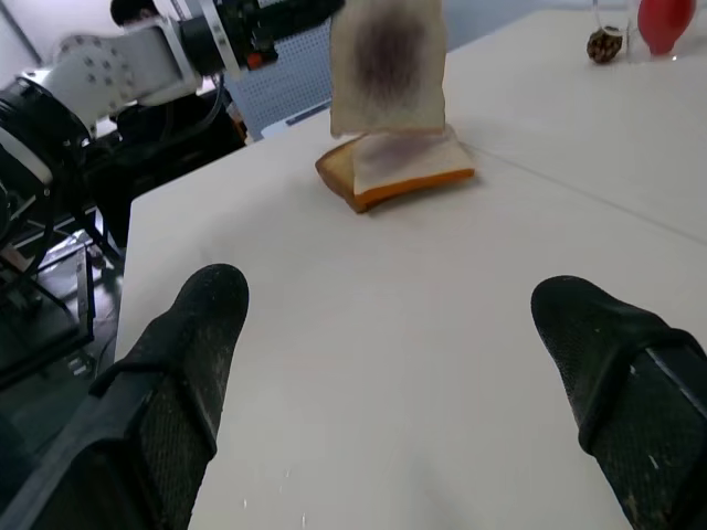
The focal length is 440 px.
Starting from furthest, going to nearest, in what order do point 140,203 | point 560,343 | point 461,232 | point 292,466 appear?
point 140,203 → point 461,232 → point 292,466 → point 560,343

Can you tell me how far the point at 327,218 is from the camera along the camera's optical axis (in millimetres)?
420

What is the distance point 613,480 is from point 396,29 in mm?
378

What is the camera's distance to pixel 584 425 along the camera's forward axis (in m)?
0.080

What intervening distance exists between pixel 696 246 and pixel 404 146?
251 millimetres

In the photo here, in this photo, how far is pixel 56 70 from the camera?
0.315 metres

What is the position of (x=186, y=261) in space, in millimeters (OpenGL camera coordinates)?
(-163, 4, -438)

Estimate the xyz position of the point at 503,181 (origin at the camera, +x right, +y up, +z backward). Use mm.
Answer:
(134, 72, -375)

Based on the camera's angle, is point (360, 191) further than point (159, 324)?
Yes

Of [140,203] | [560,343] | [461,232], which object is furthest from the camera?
[140,203]

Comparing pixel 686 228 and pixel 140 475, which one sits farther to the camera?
pixel 686 228

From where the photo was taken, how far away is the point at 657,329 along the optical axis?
0.226 ft

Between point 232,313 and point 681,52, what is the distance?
0.578 metres

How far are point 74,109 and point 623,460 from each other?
38.3cm

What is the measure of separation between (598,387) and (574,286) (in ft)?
0.082

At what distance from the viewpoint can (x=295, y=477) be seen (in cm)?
21.4

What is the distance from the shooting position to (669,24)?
44.1 centimetres

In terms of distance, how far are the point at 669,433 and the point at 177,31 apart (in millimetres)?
388

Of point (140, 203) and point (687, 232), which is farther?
point (140, 203)

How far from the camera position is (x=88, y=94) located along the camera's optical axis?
0.325 m

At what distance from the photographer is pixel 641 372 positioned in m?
0.067

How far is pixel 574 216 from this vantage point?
309mm

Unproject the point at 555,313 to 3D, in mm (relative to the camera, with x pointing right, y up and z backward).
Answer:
(45, -10, -94)
